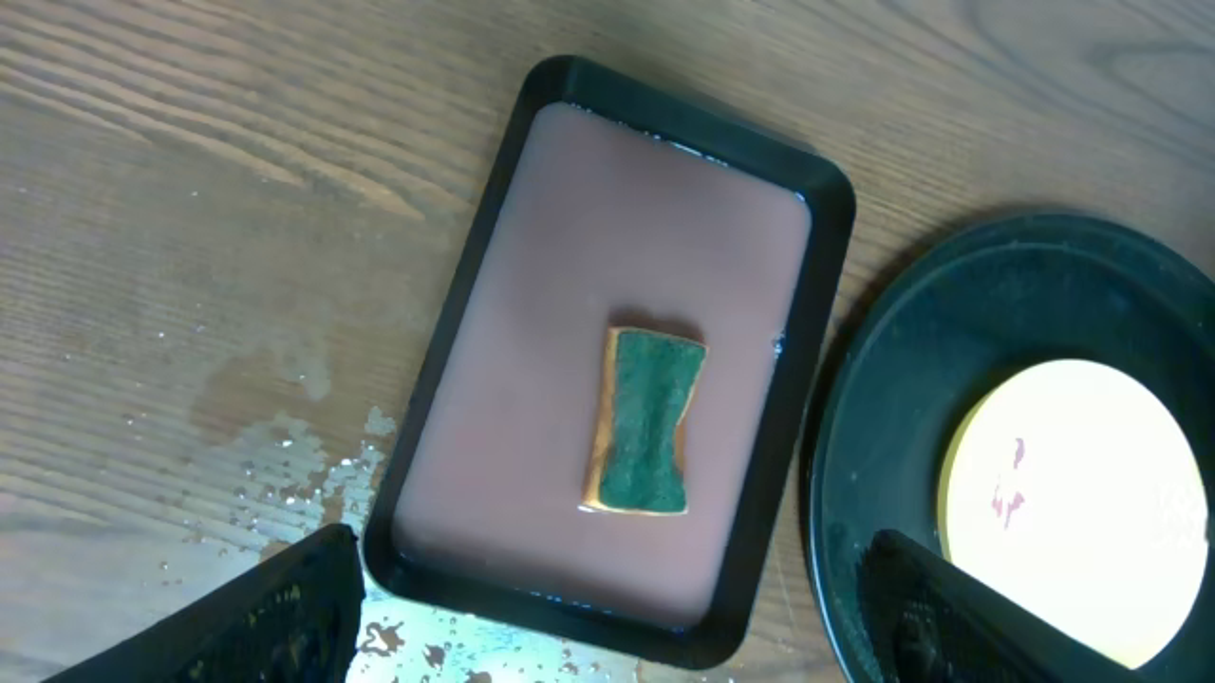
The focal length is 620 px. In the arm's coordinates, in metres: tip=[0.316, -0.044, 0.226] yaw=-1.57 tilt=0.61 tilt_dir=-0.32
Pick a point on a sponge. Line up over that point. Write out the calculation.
Sponge: at (646, 422)
Spot straight below the gripper: (512, 457)
Offset right in the image ≈ 0.068 m
Offset up in the image ≈ 0.019 m
Image right, in the arm's axes = (cos(yaw), sin(yaw)) = (cos(-1.57), sin(-1.57)) = (0.001, -1.000)
Image up, in the arm's axes = (-sin(yaw), cos(yaw)) = (1.000, 0.001)
Move = offset right × image right + offset up × image up = 0.068 × (0.001, -1.000) + 0.019 × (1.000, 0.001) = (0.019, -0.068) m
New position = tip + move = (0.316, -0.044) + (0.019, -0.068) = (0.335, -0.112) m
Length of the move = √(0.019² + (-0.068)²) = 0.071 m
Already lined up (within 0.02 m)? 0.071 ≥ 0.02, so no
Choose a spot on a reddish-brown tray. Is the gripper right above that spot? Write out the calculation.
Reddish-brown tray: at (551, 247)
Spot straight below the gripper: (512, 457)
Offset right in the image ≈ 0.017 m
Offset up in the image ≈ 0.111 m
Image right, in the arm's axes = (cos(yaw), sin(yaw)) = (cos(-1.57), sin(-1.57)) = (0.001, -1.000)
Image up, in the arm's axes = (-sin(yaw), cos(yaw)) = (1.000, 0.001)
Move = offset right × image right + offset up × image up = 0.017 × (0.001, -1.000) + 0.111 × (1.000, 0.001) = (0.111, -0.017) m
New position = tip + move = (0.316, -0.044) + (0.111, -0.017) = (0.427, -0.061) m
Length of the move = √(0.111² + (-0.017)²) = 0.112 m
Lined up (within 0.02 m)? 0.112 ≥ 0.02, so no
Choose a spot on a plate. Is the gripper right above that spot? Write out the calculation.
Plate: at (1083, 496)
Spot straight below the gripper: (512, 457)
Offset right in the image ≈ 0.348 m
Offset up in the image ≈ -0.024 m
Image right, in the arm's axes = (cos(yaw), sin(yaw)) = (cos(-1.57), sin(-1.57)) = (0.001, -1.000)
Image up, in the arm's axes = (-sin(yaw), cos(yaw)) = (1.000, 0.001)
Move = offset right × image right + offset up × image up = 0.348 × (0.001, -1.000) + (-0.024) × (1.000, 0.001) = (-0.024, -0.348) m
New position = tip + move = (0.316, -0.044) + (-0.024, -0.348) = (0.292, -0.392) m
Length of the move = √((-0.024)² + (-0.348)²) = 0.349 m
Lined up (within 0.02 m)? 0.349 ≥ 0.02, so no
